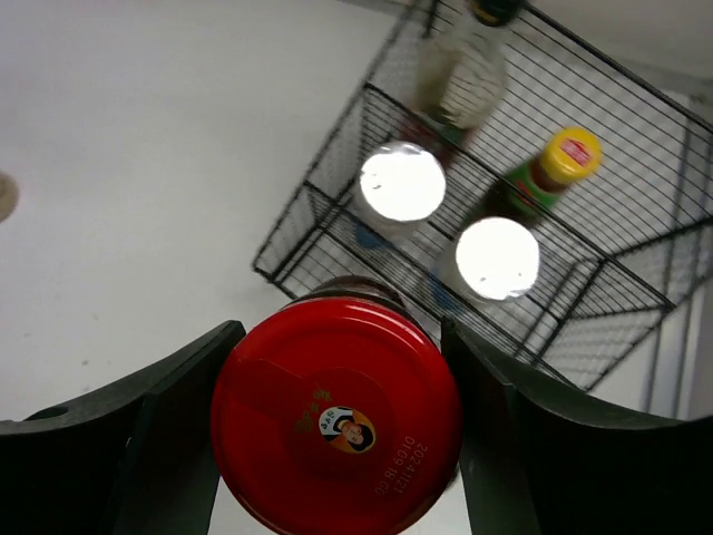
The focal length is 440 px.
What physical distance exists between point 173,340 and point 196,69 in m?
0.31

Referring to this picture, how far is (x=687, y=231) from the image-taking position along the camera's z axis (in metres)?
0.34

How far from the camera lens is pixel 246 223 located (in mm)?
480

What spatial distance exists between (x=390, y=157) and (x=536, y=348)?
0.28 meters

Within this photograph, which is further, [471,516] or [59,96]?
[59,96]

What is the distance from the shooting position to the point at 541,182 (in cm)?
28.4

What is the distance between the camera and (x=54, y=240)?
47.1 centimetres

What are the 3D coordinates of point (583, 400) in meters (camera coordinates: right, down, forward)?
(0.041, 0.023, 0.079)

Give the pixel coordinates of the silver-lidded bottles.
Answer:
(401,182)

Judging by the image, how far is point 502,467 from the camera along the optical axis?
3.27 inches

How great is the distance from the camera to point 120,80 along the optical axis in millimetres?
507

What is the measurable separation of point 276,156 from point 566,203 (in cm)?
33.0

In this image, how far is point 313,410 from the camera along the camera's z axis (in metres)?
0.10

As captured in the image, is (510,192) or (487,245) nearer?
(487,245)

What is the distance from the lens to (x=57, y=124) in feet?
1.62

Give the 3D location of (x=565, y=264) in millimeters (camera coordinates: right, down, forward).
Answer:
(226, -7, 480)

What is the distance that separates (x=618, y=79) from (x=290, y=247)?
44.1 cm

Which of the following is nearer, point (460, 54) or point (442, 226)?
point (460, 54)

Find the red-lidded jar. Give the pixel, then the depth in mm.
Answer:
(335, 428), 103 mm
